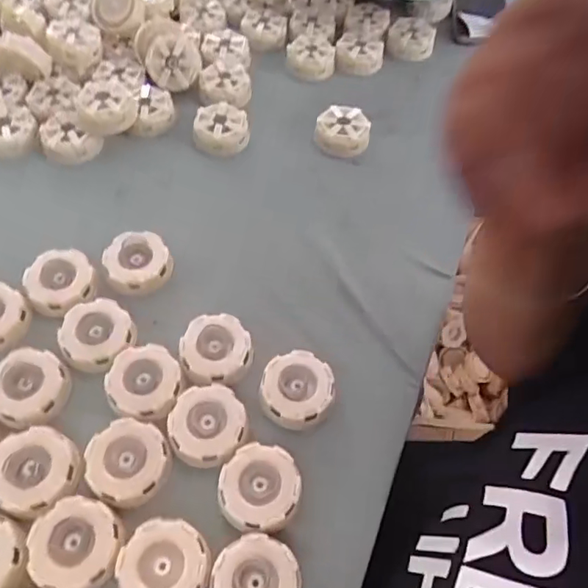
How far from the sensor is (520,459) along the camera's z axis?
12.62 inches

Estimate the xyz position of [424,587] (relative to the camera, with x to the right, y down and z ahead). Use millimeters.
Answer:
(90, 203, 374)

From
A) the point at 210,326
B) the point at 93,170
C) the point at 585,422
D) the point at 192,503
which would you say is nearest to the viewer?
the point at 585,422

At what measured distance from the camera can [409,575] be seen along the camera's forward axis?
394 mm

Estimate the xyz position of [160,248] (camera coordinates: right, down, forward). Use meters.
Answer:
(-0.126, -0.043, 0.512)

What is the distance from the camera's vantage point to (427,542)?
15.64 inches

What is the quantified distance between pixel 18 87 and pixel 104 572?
0.504 meters

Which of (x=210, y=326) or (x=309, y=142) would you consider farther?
(x=309, y=142)

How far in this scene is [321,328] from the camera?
50.8 centimetres

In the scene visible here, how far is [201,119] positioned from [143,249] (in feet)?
0.587

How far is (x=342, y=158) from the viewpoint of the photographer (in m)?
0.603

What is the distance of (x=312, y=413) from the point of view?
1.428 ft

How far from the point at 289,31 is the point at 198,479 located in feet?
1.784

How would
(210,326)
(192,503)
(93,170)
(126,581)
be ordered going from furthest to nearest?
(93,170) → (210,326) → (192,503) → (126,581)

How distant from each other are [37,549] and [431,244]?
42.3 centimetres

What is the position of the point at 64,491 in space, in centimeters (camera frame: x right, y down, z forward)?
(-17.0, 14.6, 40.1)

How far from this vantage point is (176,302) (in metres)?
0.515

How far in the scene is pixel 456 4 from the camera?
68.0cm

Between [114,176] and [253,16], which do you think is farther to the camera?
[253,16]

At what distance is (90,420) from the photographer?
1.461 feet

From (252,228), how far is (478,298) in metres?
0.319

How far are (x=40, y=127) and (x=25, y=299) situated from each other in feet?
0.665
